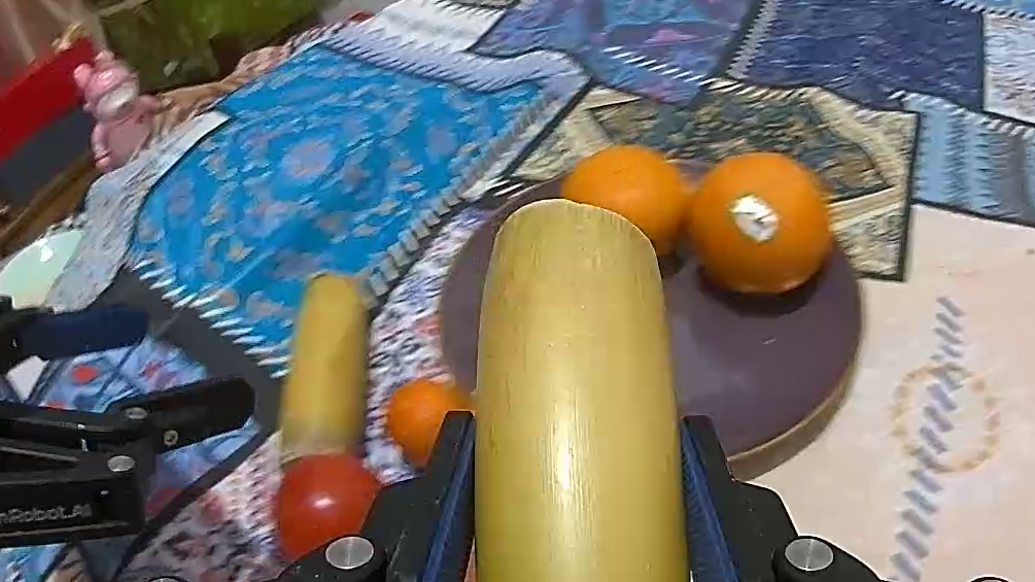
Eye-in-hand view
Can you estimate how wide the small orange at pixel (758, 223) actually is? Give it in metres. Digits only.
0.06

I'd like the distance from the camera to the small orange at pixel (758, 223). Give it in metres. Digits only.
0.26

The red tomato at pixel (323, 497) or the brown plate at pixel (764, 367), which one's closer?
red tomato

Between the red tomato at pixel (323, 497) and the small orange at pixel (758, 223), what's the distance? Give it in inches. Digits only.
8

